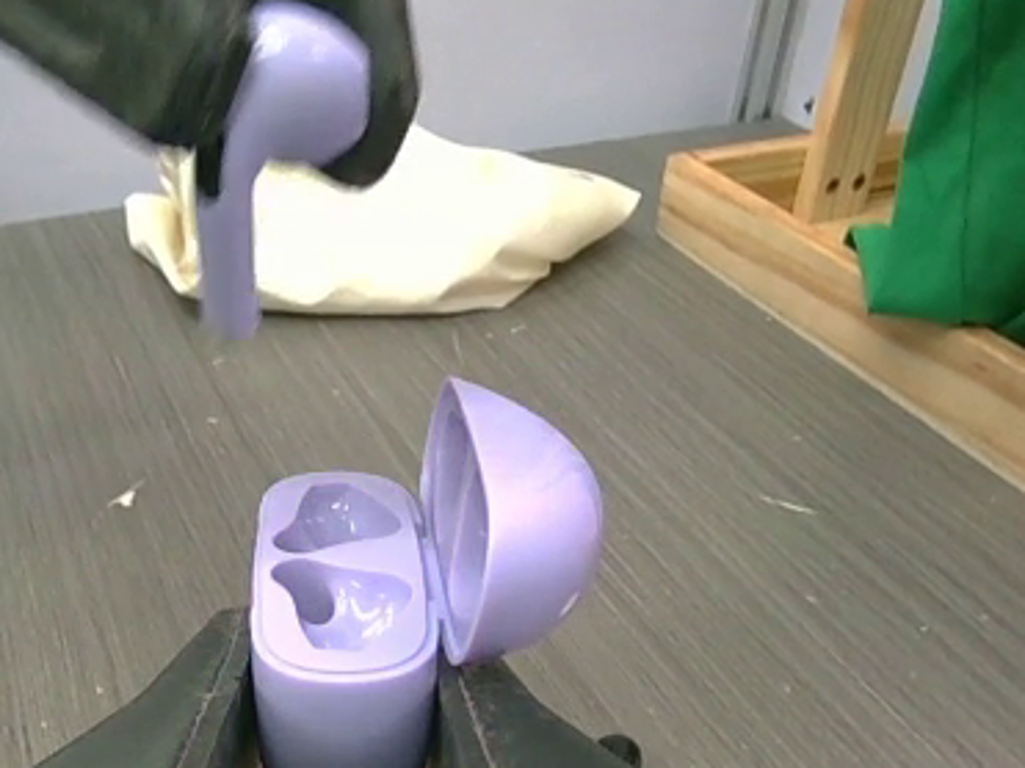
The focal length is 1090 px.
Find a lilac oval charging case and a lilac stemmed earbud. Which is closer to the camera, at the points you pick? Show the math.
Lilac oval charging case: at (377, 578), depth ≈ 12.3 cm
Lilac stemmed earbud: at (302, 109), depth ≈ 10.1 cm
Comparison: 10.1 < 12.3
Closer: lilac stemmed earbud
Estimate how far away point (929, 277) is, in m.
0.496
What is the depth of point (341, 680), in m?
0.109
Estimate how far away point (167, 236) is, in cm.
64.4
